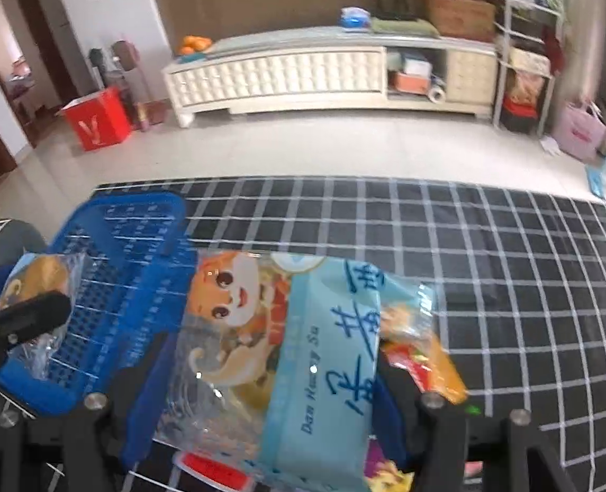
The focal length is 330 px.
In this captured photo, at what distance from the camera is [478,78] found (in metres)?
1.273

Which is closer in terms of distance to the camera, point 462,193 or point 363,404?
point 363,404

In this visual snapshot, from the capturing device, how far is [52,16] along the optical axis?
72.36 inches

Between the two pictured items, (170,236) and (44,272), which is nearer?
(44,272)

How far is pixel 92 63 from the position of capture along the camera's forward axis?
151.7 cm

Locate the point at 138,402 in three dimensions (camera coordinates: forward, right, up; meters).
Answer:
(0.071, -0.043, -0.042)

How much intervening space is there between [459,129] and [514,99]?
0.371 meters

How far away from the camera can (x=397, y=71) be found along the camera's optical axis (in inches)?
53.86

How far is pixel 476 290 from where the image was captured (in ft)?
1.146

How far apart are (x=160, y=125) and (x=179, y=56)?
49.1 cm

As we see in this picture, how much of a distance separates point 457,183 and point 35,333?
54.3cm

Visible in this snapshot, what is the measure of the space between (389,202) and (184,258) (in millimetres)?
295

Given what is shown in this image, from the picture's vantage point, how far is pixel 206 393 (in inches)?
3.61

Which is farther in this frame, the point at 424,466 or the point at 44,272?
the point at 44,272

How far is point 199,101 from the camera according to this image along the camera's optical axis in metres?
1.561

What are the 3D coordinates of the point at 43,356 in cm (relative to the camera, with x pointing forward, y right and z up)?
(12.0, -13.2, -5.8)

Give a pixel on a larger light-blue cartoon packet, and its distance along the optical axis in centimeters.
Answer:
(289,369), 9.0 centimeters

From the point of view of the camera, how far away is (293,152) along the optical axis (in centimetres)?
136.0
